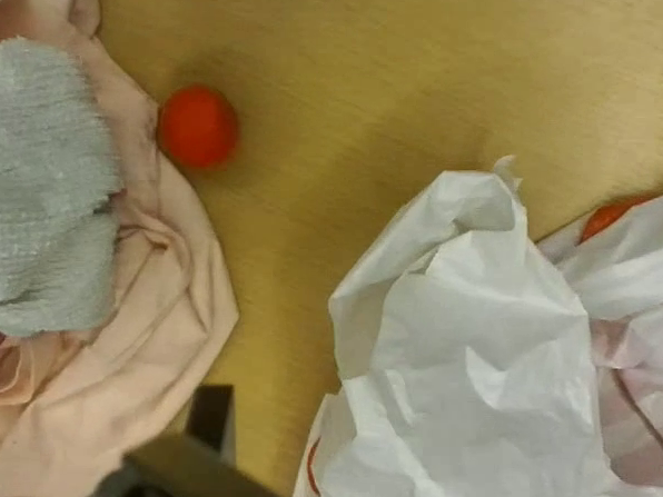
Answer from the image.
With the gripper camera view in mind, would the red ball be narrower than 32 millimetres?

No

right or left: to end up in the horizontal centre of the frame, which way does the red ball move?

Right

